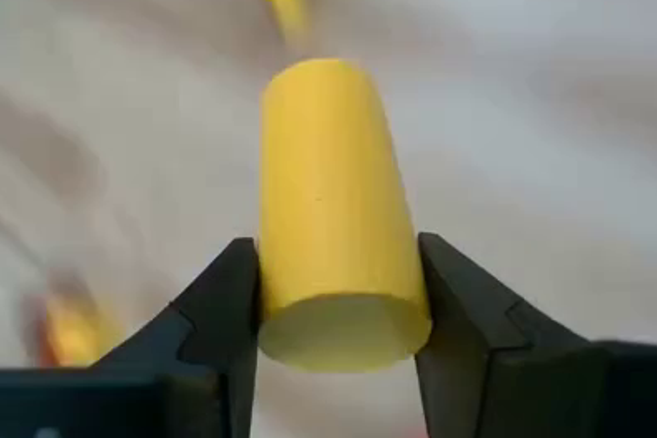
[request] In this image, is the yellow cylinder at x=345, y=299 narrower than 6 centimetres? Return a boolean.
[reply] true
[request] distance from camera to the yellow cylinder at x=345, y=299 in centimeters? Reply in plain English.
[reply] Looks like 8.9 centimetres.
